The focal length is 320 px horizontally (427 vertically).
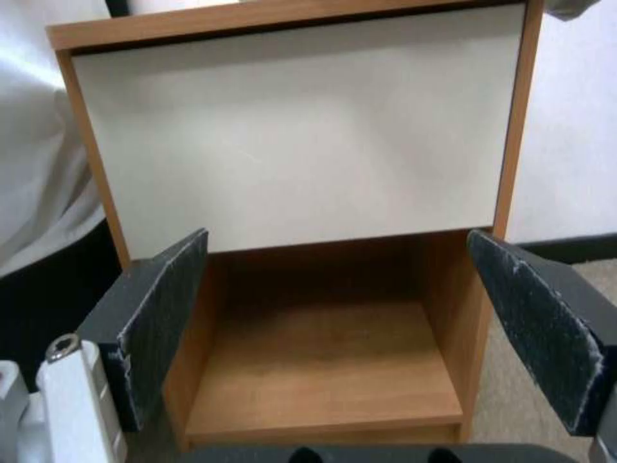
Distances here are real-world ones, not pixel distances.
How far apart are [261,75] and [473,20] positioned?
162 millimetres

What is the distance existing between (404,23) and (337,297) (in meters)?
0.41

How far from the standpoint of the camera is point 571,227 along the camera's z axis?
666 mm

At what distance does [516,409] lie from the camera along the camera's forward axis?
0.48 m

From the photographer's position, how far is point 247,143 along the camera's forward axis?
0.875 feet

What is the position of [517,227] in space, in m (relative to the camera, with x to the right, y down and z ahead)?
(0.446, -0.007, 0.668)

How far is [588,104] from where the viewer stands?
0.57 m

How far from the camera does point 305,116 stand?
0.26 metres

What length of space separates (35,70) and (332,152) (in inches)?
11.35

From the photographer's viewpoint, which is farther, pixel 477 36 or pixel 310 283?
pixel 310 283

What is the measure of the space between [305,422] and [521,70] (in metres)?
0.38

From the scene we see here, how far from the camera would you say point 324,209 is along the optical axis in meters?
0.29

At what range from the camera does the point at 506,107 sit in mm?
254

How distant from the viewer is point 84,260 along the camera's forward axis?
1.138 feet

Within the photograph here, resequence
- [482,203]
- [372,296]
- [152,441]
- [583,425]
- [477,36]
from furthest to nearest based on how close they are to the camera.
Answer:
[372,296]
[152,441]
[482,203]
[477,36]
[583,425]

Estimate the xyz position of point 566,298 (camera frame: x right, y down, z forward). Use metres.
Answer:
(0.065, 0.013, 0.079)

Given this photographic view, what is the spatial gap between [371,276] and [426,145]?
37.3 cm

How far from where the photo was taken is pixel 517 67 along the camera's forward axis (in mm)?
245

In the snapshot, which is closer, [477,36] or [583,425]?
[583,425]

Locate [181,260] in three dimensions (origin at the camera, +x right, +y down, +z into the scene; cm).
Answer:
(-4.1, 0.7, 10.2)

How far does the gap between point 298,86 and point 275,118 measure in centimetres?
2.7

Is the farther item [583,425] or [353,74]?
[353,74]

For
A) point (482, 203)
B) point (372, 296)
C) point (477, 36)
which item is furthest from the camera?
point (372, 296)
